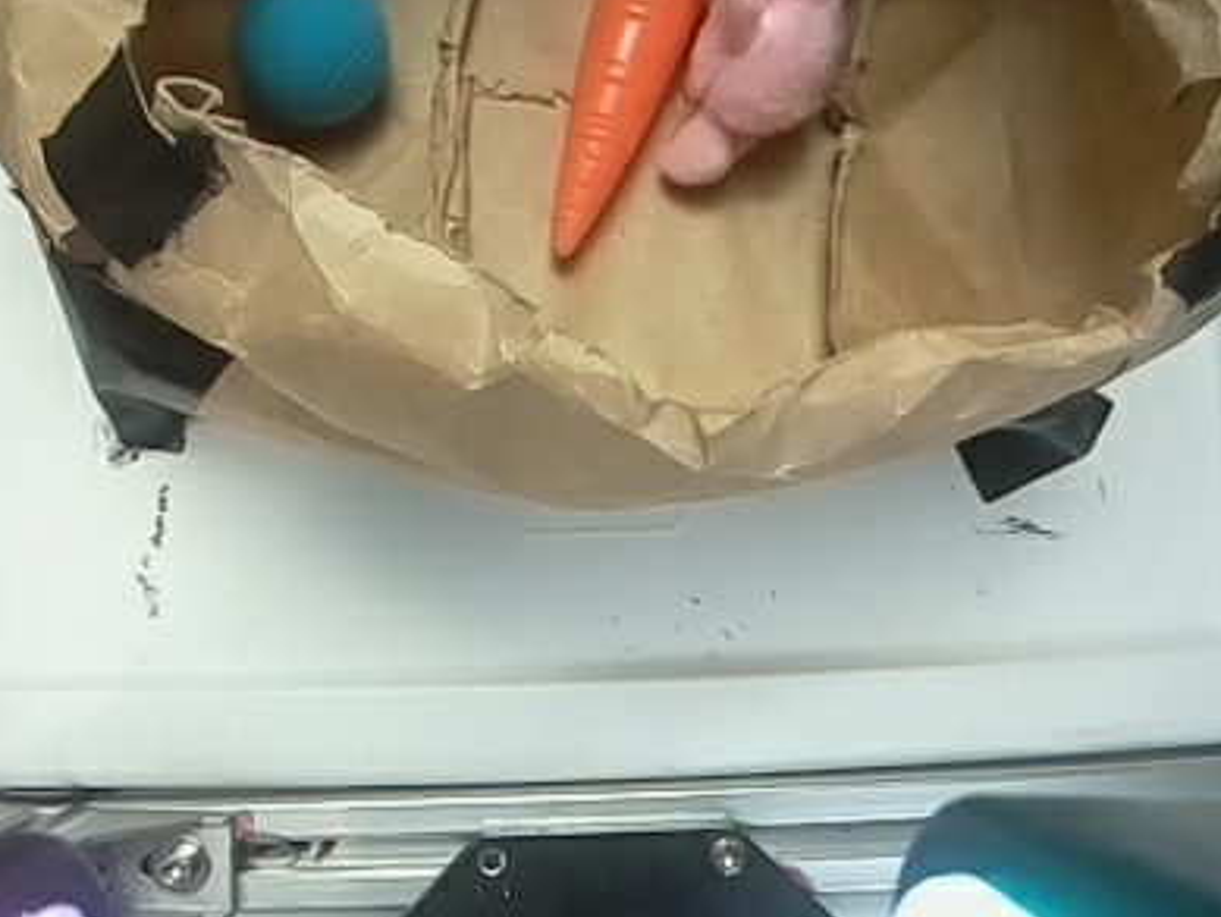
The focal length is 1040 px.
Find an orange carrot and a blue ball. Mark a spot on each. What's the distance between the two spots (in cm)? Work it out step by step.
Orange carrot: pixel (619, 67), depth ≈ 27.0 cm
Blue ball: pixel (309, 42), depth ≈ 25.5 cm
Offset across the image ≈ 8.0 cm
Depth offset = 27.0 − 25.5 = 1.5 cm
Distance = √(offset across the image² + depth offset²) = √(8.0² + 1.5²) = 8.1 cm
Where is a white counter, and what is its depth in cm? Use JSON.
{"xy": [619, 610], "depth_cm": 27.9}
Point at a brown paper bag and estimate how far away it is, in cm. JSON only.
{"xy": [462, 359], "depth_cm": 16.3}
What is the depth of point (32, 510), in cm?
28.5
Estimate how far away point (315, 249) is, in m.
0.165
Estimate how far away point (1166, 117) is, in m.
0.218
